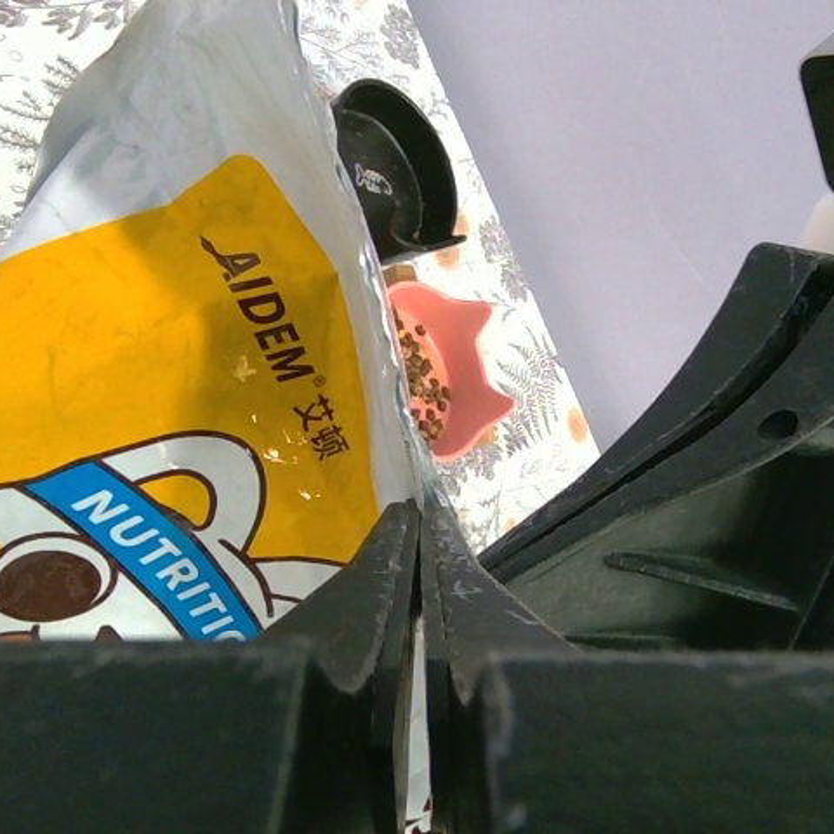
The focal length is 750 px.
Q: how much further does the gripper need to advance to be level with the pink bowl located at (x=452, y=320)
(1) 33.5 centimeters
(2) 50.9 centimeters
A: 1
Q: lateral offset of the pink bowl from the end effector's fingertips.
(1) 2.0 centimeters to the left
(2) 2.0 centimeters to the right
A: 2
